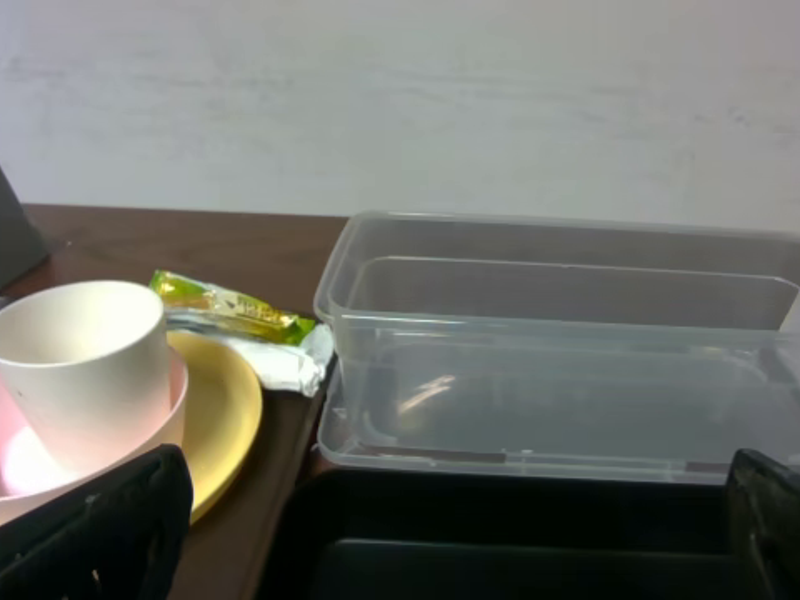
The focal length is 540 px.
1. If the white cup were shoved to the right across the picture, would it head toward the middle or the edge?
the middle
2. In a left-to-right mirrored copy of this picture, which half holds the white cup: left or right?
right
